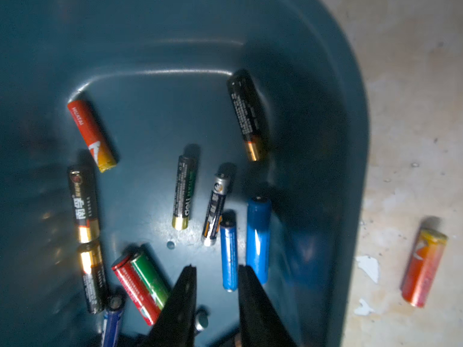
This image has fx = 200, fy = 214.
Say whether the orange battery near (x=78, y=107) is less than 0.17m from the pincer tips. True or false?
True
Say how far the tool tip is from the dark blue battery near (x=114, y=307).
The fingertips are 0.097m from the dark blue battery near (x=114, y=307).
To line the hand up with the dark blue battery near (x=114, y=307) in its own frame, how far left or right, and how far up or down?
The in-plane displacement from the gripper axis to the dark blue battery near (x=114, y=307) amounts to 0.068m to the left and 0.064m down.
